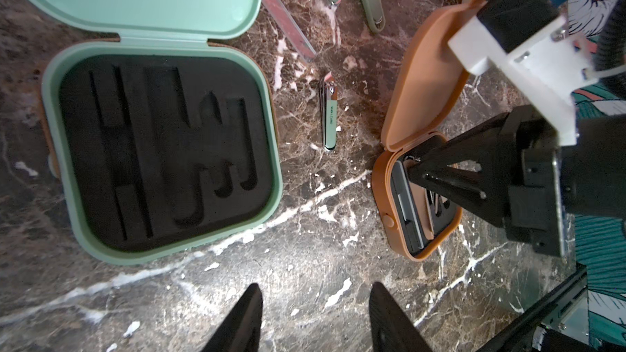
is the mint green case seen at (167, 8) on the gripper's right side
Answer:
Nope
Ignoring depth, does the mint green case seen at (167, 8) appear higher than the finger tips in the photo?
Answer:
Yep
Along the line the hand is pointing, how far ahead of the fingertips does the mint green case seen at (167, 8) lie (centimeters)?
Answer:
8.2
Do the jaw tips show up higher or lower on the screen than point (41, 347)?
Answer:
Higher
